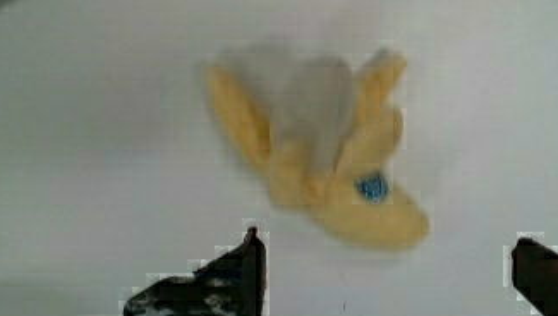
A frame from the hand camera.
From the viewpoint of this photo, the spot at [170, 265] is 0.277 m away.
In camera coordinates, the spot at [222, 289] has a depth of 0.121 m.
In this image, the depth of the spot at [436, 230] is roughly 0.268 m.
